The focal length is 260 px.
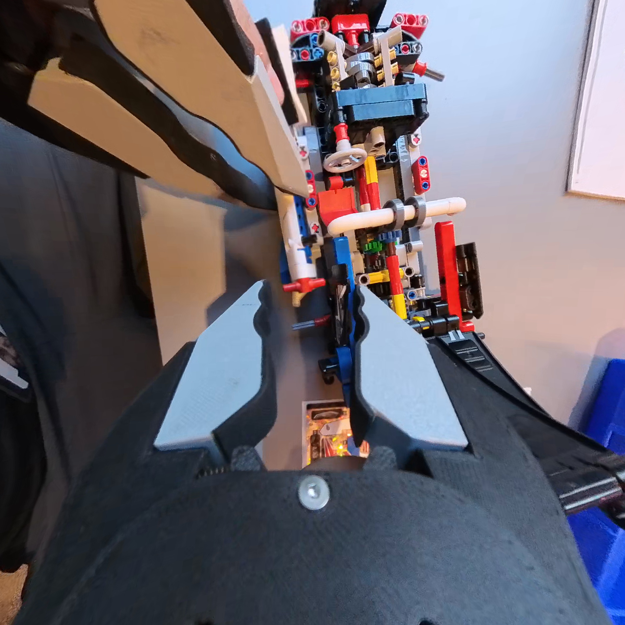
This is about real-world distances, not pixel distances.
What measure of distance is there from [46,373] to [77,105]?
0.918 feet

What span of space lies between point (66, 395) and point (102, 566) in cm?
31.6

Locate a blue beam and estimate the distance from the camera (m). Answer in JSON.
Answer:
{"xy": [343, 355], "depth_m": 0.150}

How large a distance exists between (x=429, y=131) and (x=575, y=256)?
16.6cm

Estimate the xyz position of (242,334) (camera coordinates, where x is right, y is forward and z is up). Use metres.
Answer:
(-0.026, 0.097, -0.008)

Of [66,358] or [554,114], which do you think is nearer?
[554,114]

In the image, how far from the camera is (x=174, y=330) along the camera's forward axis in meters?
0.187

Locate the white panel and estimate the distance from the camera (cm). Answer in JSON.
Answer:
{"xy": [296, 243], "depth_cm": 14.3}

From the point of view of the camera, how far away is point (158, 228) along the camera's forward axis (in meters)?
0.180

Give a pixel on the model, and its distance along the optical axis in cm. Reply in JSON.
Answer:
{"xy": [375, 189], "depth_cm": 15.7}

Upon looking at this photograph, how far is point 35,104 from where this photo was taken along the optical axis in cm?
9.1

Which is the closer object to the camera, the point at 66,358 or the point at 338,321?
the point at 338,321

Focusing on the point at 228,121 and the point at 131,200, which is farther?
the point at 131,200

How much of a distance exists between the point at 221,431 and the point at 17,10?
133 millimetres

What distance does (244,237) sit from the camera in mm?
188

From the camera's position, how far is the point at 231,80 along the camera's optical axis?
0.085 m

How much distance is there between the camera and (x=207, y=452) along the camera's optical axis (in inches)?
2.40

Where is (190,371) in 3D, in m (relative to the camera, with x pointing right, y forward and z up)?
(-0.038, 0.081, -0.018)

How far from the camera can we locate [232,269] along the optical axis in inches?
7.45

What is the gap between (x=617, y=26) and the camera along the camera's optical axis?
0.676ft
